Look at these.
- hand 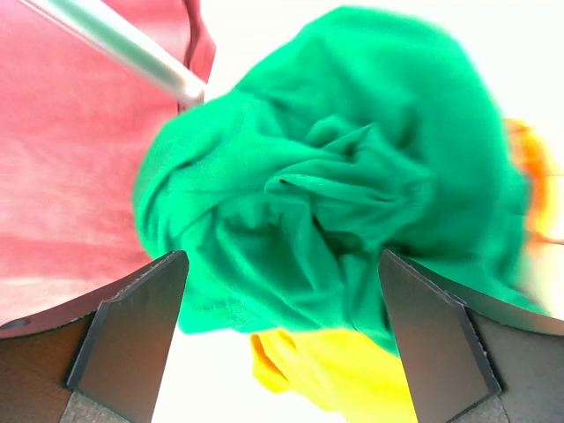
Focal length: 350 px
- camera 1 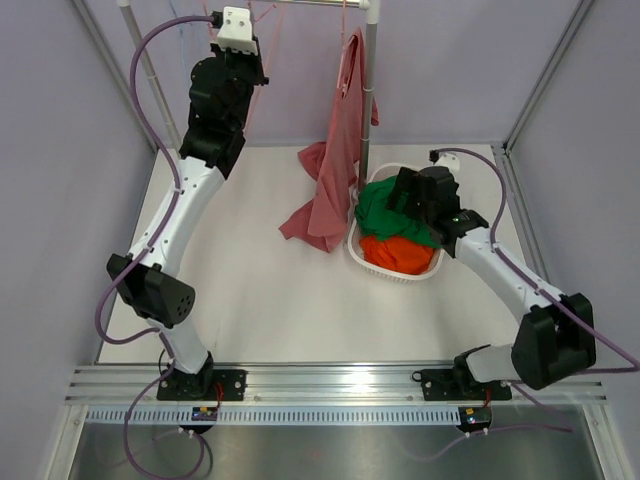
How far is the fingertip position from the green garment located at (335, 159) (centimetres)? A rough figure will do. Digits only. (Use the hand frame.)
5
